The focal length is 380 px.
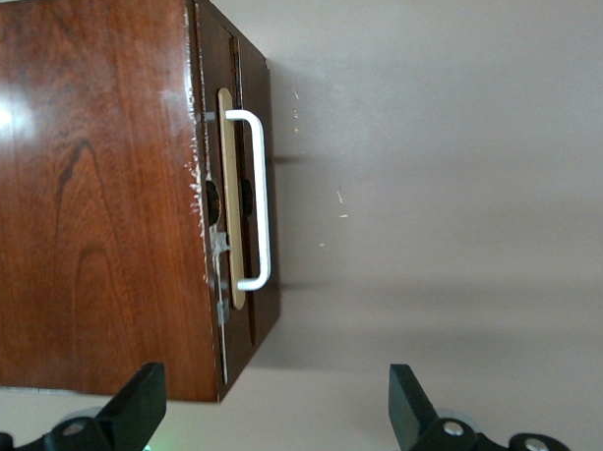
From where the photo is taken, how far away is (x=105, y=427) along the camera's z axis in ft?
0.373

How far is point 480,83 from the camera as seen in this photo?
440 millimetres

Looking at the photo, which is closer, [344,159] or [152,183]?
[152,183]

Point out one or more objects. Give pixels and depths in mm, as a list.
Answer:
- white handle (262, 201): 339 mm

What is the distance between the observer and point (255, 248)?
40.5cm

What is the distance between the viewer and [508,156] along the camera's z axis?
445 millimetres

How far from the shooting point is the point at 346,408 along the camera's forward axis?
526 mm

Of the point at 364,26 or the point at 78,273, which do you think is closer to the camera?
the point at 78,273

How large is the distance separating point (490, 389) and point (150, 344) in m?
0.421

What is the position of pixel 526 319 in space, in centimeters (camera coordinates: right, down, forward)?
(27.9, 11.7, 46.6)

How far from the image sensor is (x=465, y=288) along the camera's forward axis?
1.557 ft

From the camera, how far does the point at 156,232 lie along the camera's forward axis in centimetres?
31.1

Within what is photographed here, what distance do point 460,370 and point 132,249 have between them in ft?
1.391

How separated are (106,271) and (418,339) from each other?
37.8 cm

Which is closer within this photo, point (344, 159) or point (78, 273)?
point (78, 273)

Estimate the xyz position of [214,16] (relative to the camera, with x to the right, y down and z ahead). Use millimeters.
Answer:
(-74, -180, 327)

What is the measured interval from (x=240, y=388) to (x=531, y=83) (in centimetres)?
54.5

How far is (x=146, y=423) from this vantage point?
0.134 metres
